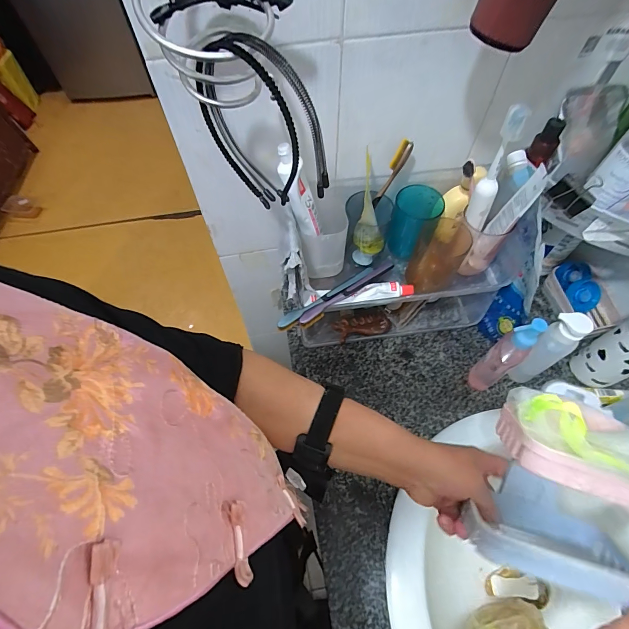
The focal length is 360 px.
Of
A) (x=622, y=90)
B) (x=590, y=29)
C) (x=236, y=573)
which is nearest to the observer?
(x=236, y=573)

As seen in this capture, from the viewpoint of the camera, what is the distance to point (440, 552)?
1.932ft

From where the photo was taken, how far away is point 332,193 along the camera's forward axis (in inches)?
20.38

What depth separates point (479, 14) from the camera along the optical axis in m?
0.304

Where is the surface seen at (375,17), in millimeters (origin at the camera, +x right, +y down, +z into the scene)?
(60, -291, 350)

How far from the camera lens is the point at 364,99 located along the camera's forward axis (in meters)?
0.417

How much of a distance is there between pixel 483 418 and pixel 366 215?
14.76 inches

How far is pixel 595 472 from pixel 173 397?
311mm

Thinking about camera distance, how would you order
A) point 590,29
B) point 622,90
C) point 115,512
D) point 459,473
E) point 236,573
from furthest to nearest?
point 622,90
point 590,29
point 459,473
point 236,573
point 115,512

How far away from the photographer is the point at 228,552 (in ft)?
0.649

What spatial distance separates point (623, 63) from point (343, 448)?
570 mm

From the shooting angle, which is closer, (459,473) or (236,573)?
(236,573)

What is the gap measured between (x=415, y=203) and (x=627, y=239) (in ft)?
0.951

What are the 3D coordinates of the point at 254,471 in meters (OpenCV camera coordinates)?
(-0.044, 0.114, 0.258)

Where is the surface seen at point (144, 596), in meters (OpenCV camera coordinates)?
(-0.071, 0.118, 0.149)

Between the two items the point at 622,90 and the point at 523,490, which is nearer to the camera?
the point at 523,490

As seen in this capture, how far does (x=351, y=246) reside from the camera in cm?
56.7

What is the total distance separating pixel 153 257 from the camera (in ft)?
6.743

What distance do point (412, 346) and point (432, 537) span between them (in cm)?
32.2

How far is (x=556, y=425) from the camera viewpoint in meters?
0.288

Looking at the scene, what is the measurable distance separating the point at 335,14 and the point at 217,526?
436 mm

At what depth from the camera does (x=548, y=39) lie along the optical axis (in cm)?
40.3

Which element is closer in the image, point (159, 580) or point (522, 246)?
point (159, 580)
